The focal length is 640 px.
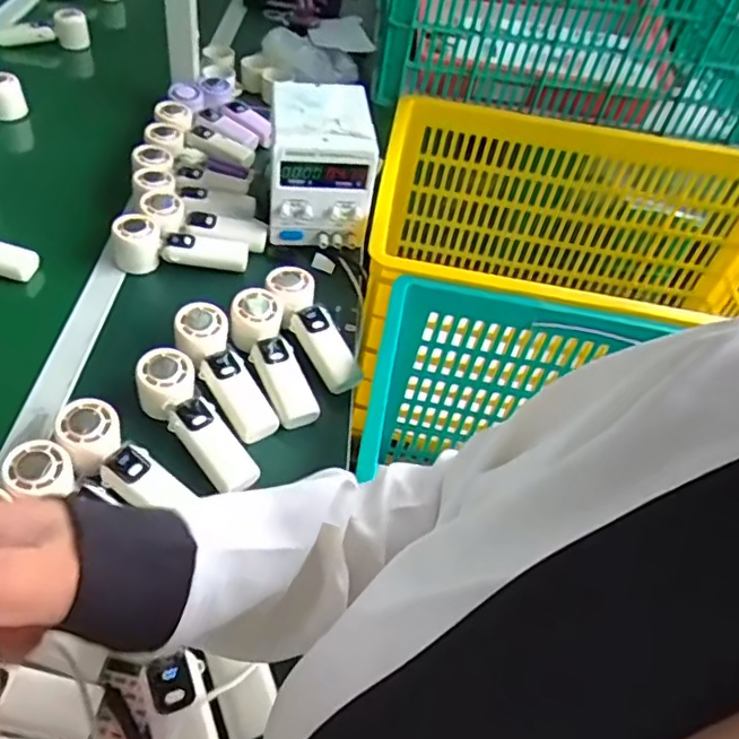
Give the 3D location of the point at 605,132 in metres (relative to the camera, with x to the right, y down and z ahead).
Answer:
(0.376, -0.381, 1.077)

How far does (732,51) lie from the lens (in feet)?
3.547

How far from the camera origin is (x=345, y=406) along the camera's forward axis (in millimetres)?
712

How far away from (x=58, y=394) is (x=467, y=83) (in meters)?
0.828

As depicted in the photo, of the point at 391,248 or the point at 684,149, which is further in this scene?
the point at 391,248

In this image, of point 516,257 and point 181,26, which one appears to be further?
point 516,257

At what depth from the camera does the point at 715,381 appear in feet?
0.641

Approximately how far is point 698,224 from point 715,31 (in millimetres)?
306

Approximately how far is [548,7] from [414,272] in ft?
2.054

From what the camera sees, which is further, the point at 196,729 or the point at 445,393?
the point at 445,393

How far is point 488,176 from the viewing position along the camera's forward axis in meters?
1.168

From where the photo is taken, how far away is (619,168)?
114.7 cm

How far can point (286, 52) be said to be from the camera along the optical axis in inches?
44.83

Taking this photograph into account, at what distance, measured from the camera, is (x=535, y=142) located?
3.655 ft

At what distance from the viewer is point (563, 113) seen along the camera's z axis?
3.767ft

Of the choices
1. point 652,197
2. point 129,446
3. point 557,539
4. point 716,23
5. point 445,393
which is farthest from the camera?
point 652,197

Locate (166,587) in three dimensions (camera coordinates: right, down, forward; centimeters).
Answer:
(-7.5, 8.1, 23.2)

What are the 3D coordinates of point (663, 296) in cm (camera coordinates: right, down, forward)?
(58.1, -14.4, 133.5)

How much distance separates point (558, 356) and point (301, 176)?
15.56 inches

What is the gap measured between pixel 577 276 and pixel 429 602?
3.840 ft

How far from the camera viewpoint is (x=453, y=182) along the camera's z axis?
1.181 m

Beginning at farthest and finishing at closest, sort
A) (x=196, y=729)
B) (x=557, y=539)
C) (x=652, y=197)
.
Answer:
(x=652, y=197)
(x=196, y=729)
(x=557, y=539)

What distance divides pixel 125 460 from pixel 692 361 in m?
0.498
